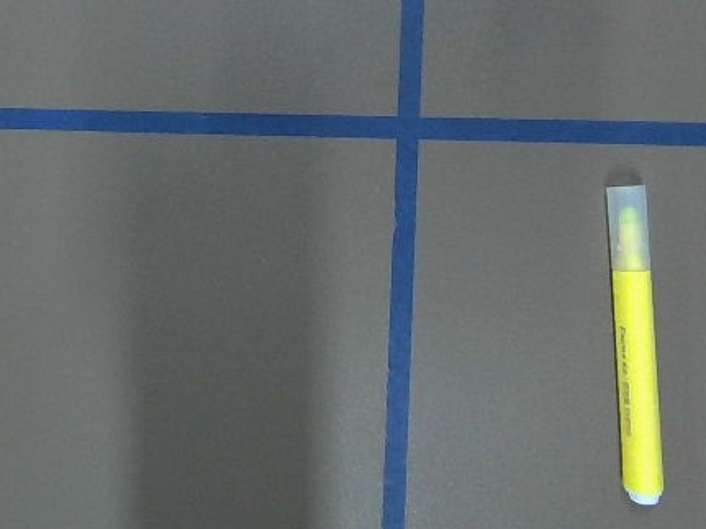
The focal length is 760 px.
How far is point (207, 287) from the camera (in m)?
0.351
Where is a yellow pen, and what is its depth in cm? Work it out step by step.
Position in the image: (628, 202)
Endpoints: (625, 187), (644, 504)
Size in the image = sqrt((644 - 625)**2 + (504 - 187)**2) = 318 px
True size ~ 13.4 cm
Depth = focal length * true size / size in the image = 760 * 13.4 / 318 = 32.0 cm
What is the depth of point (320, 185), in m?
0.344
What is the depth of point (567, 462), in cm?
33.4
